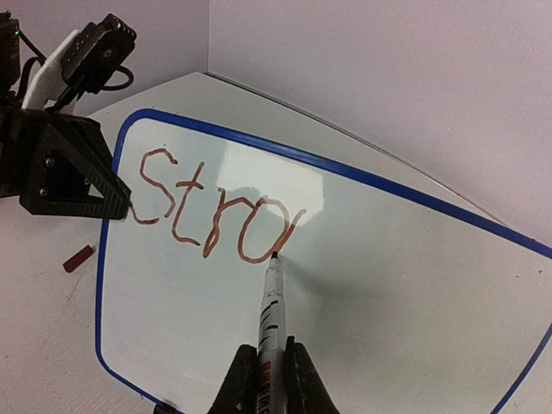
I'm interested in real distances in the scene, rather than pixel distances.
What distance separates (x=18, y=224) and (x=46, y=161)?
10.85 inches

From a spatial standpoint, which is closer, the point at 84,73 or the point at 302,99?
the point at 84,73

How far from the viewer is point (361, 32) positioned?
46.0 cm

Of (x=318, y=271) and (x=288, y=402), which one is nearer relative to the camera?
(x=288, y=402)

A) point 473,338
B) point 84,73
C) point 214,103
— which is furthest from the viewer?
point 214,103

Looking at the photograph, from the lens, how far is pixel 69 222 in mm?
334

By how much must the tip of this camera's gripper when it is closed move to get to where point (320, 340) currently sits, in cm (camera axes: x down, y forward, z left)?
(2.1, 5.6, -2.6)

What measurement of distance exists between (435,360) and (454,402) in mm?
46

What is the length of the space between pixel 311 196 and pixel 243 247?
0.141ft

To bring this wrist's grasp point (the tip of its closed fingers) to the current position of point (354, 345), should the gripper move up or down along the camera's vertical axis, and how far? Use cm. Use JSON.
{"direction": "down", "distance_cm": 2.3}

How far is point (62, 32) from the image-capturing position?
39.5 cm

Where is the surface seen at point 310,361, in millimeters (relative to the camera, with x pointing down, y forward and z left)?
(45, 79, -12)

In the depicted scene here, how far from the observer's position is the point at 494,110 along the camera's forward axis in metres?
0.38

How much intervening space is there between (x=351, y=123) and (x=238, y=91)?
263 mm

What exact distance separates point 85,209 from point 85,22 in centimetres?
50.6

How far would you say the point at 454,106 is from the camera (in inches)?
16.73

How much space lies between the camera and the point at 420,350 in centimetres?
13.8

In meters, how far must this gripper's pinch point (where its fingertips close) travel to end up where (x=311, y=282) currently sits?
0.06

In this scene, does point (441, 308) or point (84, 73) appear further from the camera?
point (84, 73)

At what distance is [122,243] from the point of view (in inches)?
6.57

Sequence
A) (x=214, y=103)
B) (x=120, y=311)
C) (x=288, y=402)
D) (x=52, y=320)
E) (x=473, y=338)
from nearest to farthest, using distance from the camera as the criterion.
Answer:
(x=288, y=402) < (x=473, y=338) < (x=120, y=311) < (x=52, y=320) < (x=214, y=103)

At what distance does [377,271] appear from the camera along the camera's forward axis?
0.445 ft

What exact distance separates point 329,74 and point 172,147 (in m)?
0.50

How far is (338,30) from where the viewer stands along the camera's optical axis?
486 mm

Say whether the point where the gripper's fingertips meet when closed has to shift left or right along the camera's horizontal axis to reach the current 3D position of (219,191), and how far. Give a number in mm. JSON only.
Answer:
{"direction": "left", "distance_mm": 27}

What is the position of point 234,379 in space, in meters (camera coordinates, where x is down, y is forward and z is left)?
(0.046, 0.071, 0.009)

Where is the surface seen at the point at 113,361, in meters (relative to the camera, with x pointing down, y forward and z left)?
(0.123, 0.195, 0.125)
